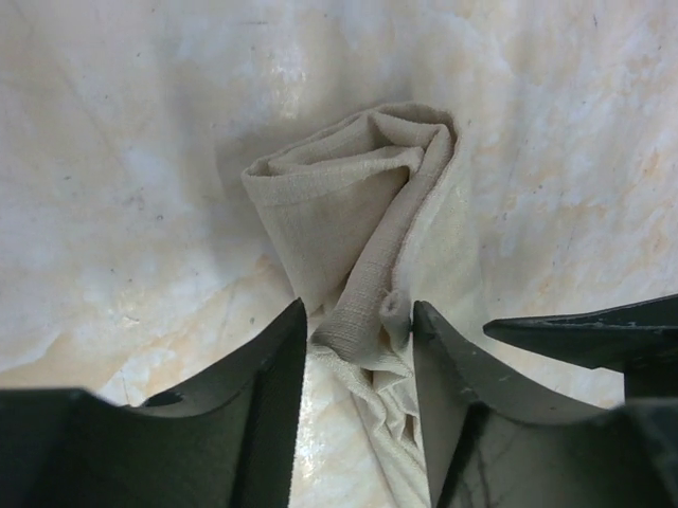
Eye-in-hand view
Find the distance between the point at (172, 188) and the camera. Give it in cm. 15.4 centimeters
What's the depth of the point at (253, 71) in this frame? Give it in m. 0.152 meters
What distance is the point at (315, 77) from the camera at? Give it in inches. 6.4 inches
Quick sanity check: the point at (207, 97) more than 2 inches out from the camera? yes
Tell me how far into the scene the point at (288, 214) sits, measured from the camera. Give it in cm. 15.4 centimeters
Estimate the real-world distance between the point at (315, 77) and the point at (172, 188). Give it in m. 0.063 meters
